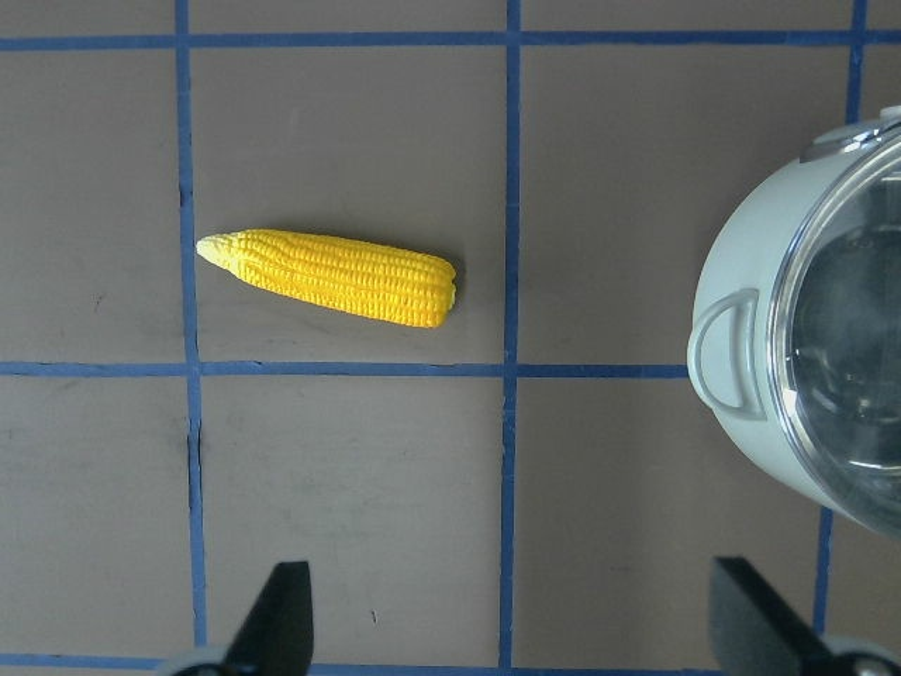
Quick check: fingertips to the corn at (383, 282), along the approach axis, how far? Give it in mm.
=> 283
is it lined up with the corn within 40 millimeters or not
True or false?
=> false
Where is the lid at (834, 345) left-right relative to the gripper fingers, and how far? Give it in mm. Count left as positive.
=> -238
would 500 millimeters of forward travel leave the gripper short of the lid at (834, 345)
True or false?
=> false
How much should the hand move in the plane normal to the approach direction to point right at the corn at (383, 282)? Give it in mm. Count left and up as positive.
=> 60, 67
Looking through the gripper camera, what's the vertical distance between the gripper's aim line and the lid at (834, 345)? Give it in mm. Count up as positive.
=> 25
